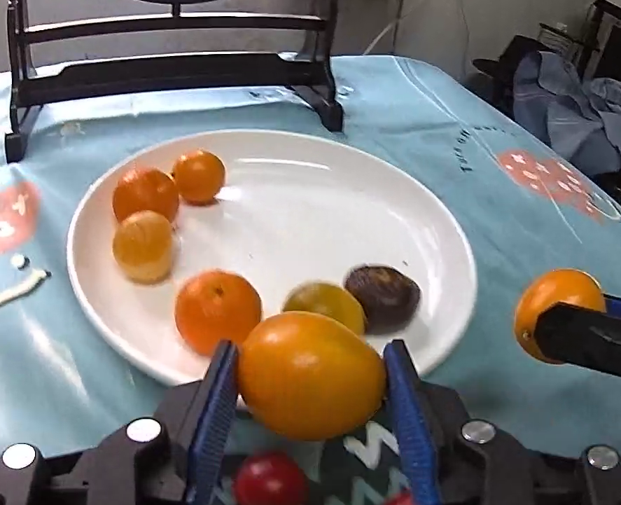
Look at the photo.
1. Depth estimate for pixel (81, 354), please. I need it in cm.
Roughly 20.3cm.
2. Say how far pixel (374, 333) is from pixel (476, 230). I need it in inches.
It's about 6.1in.
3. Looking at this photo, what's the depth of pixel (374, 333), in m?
The camera is 0.237m from pixel (374, 333).
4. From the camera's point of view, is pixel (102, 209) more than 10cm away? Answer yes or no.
yes
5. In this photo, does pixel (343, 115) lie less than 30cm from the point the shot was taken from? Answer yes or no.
no
